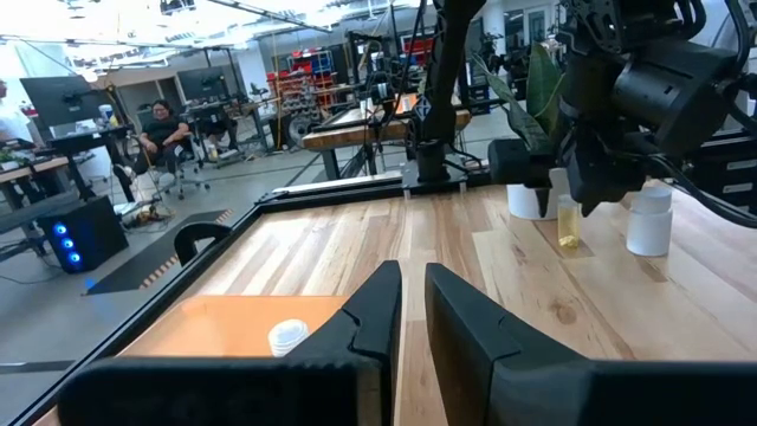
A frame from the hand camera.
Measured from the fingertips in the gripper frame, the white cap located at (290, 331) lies nine centimetres to the left, fourteen centimetres down and seventeen centimetres forward.
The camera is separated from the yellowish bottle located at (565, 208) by forty-six centimetres.
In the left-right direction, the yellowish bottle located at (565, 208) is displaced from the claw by twenty-one centimetres to the right.
